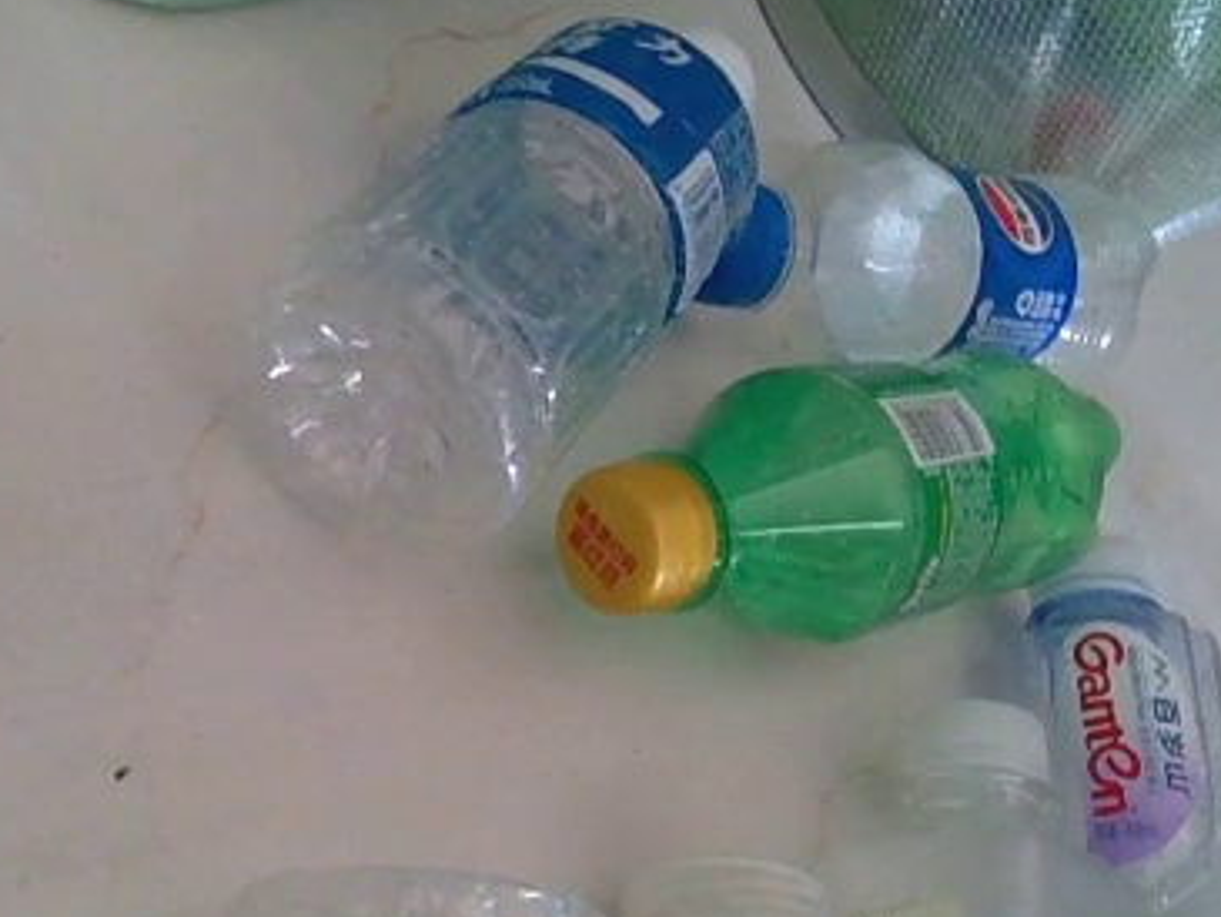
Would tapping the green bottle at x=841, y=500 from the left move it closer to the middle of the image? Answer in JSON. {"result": "no"}
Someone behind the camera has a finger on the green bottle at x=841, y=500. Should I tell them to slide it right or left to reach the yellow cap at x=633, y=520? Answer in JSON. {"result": "left"}
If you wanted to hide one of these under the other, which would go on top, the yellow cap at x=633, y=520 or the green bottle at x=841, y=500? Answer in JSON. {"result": "the green bottle"}
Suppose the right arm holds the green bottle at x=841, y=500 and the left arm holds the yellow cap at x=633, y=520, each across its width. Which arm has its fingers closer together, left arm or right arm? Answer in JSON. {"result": "left arm"}
